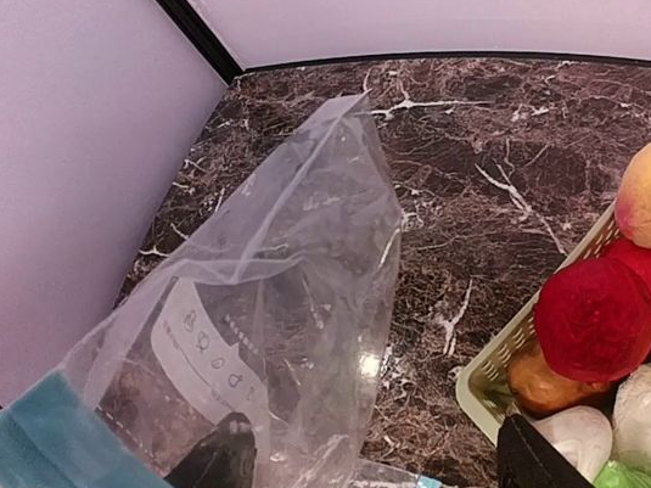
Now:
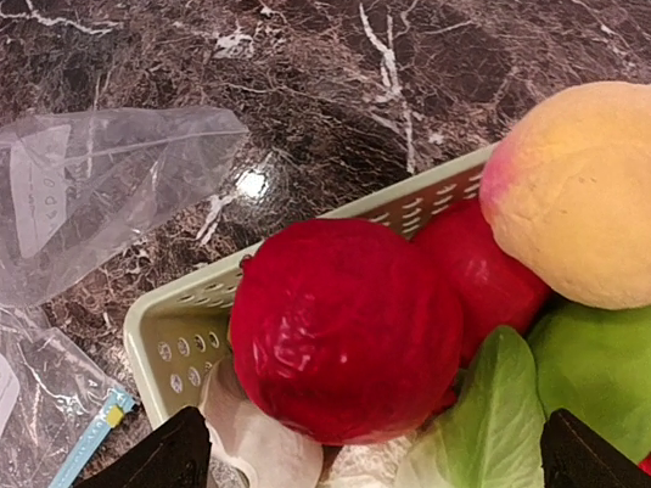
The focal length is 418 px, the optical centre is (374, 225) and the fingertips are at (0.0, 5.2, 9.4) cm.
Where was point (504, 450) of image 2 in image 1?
out of view
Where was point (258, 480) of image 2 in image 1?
[580, 441]
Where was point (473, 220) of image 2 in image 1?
[619, 248]
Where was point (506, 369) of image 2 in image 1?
out of view
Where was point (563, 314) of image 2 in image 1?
out of view
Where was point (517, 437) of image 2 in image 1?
out of view
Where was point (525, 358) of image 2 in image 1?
out of view
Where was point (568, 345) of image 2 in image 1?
out of view
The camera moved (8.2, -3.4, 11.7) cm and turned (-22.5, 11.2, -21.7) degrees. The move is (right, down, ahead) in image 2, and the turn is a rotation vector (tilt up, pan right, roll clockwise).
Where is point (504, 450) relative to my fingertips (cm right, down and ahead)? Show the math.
In image 1: out of view, so can't triangulate
Depth by eye ≈ 11.7 cm
Right of the camera ≈ 4.2 cm
Down from the camera ≈ 7.3 cm
From the fingertips = (right, down, depth) - fingertips = (4.2, 7.3, 11.7) - (0.0, 5.2, 9.4) = (4.2, 2.1, 2.3) cm
Would closing now pinch that exact spot? no
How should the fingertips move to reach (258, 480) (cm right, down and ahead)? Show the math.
In image 1: (580, 441)
Lens distortion: too large to triangulate
Depth by eye ≈ 13.7 cm
Right of the camera ≈ -4.5 cm
Down from the camera ≈ 9.8 cm
From the fingertips = (right, down, depth) - fingertips = (-4.5, 9.8, 13.7) - (0.0, 5.2, 9.4) = (-4.5, 4.6, 4.3) cm
Would closing now pinch that exact spot? no
